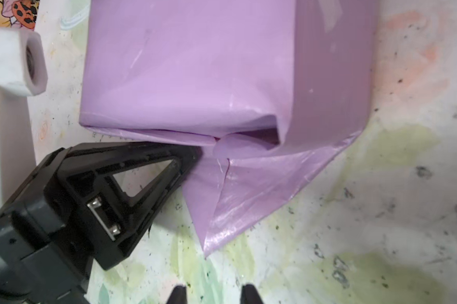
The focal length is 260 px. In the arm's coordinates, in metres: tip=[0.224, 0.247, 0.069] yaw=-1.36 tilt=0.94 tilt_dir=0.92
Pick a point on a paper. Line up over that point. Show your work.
Paper: at (194, 37)
Spot straight below the gripper: (285, 269)
Error right in the image ≈ 0.007 m, ignoring height (the point only appears left of the landing spot because of the viewpoint)
Error up in the image ≈ 0.086 m
Image right, in the arm's axes = (cos(yaw), sin(yaw)) = (cos(-1.36), sin(-1.36)) = (0.209, -0.978)
Image up, in the arm's axes = (-sin(yaw), cos(yaw)) = (0.978, 0.209)
Move = error right * image right + error up * image up = 0.007 * (0.209, -0.978) + 0.086 * (0.978, 0.209) = (0.086, 0.011) m
Goal = tip + move = (0.224, 0.247) + (0.086, 0.011) = (0.310, 0.258) m
Distance to move = sqrt(0.086^2 + 0.011^2) = 0.087 m
Lined up before the move (within 0.02 m)? 0.087 >= 0.02, so no
